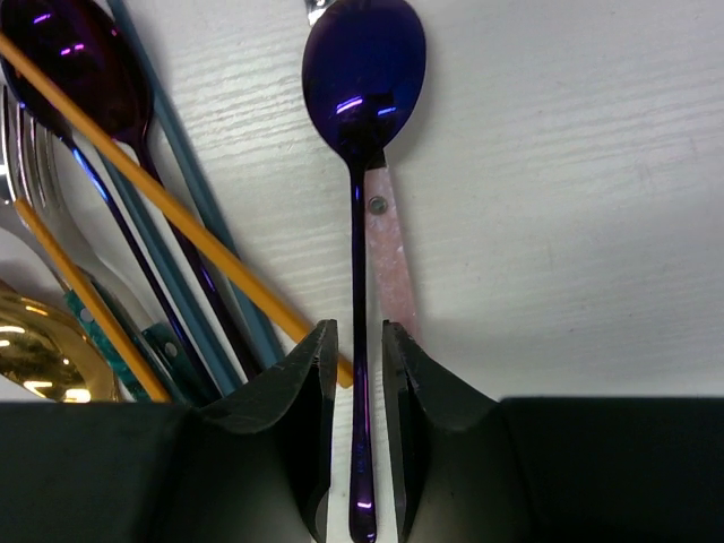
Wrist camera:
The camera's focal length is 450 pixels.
Work out how far pixel (377,391) is from pixel (552,317). (in metres) Number only.

0.068

Need depth of pixel (303,216) from the camera. (in metres) Number only.

0.161

How far is pixel (552,317) from where the picture was taken, in metres? Number only.

0.152

Give the depth of pixel (377,391) relative to the camera. (in metres) Number only.

0.168

How far apart are pixel (200,252) and pixel (580,214) in real space, point to point, in metres? Number only.

0.134

